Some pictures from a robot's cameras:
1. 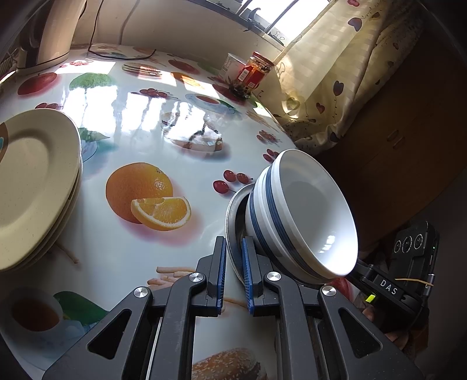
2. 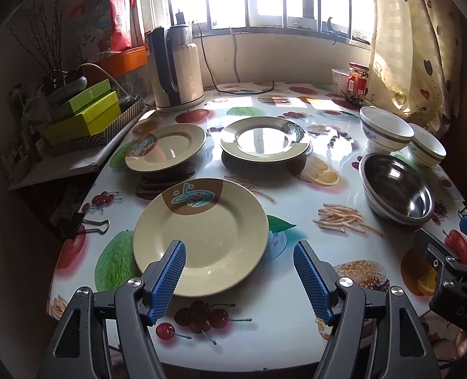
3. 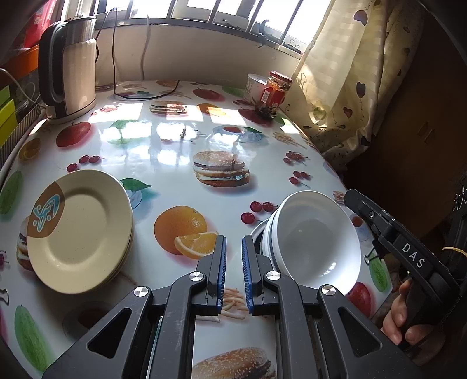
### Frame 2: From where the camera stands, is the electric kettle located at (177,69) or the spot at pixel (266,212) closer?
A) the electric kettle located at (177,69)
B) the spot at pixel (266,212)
B

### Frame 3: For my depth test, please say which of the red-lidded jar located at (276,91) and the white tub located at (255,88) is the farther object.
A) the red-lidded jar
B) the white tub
B

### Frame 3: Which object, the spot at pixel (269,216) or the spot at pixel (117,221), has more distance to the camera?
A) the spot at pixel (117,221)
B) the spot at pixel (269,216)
B

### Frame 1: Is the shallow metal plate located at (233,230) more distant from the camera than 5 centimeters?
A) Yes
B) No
A

